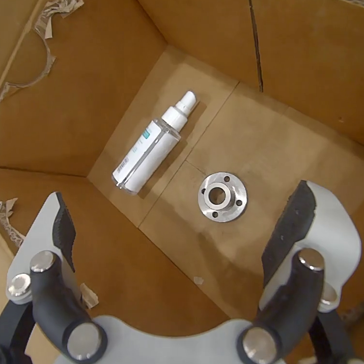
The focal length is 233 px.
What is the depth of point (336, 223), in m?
0.083
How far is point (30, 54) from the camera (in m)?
0.197
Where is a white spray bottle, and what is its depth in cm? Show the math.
Pixel: (156, 149)
Opposite edges: (120, 188), (194, 93)
Span in the image = √((194 - 120)² + (188 - 93)²) = 120 px
Real span ≈ 13.8 cm
Depth = focal length · real span / span in the image = 233 · 13.8 / 120 = 26.8 cm
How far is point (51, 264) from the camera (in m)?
0.077
